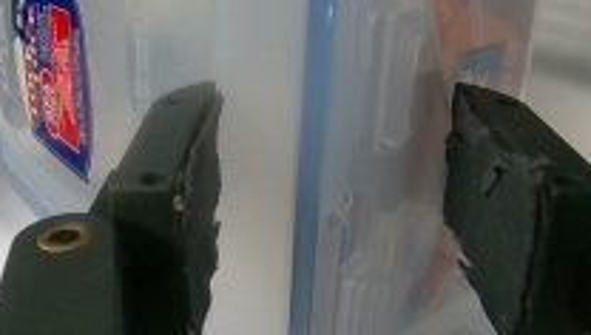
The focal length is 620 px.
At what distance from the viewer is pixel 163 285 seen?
7.2 cm

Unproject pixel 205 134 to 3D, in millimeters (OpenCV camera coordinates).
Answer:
(-13, -5, 88)

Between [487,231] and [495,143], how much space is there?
1.2 centimetres

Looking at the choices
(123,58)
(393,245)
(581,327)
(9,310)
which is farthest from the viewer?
(123,58)

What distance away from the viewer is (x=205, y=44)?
10.0cm

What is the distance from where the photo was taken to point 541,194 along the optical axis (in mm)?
73

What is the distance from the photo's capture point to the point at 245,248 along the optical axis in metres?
0.101

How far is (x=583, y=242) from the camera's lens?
0.073 meters

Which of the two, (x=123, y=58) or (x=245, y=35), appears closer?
(x=245, y=35)

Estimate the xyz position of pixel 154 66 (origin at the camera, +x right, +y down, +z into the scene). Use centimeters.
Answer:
(-3.0, -2.1, 12.8)

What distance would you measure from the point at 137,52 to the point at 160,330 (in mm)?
78

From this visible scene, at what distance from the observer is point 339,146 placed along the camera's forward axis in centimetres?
8.5

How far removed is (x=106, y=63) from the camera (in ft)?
0.519

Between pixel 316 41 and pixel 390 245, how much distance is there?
3.7 cm

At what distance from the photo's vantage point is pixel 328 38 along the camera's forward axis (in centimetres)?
7.8

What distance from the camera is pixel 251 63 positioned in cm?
9.1

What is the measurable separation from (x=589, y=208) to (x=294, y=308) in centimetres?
4.3

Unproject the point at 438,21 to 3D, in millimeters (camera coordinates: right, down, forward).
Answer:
(22, -23, 95)

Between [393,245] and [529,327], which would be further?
[393,245]

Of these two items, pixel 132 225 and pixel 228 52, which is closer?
pixel 132 225

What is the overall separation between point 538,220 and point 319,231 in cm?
2.9

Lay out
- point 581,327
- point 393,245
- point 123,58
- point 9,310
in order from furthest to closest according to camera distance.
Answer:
point 123,58, point 393,245, point 581,327, point 9,310

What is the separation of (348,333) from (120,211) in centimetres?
4.4
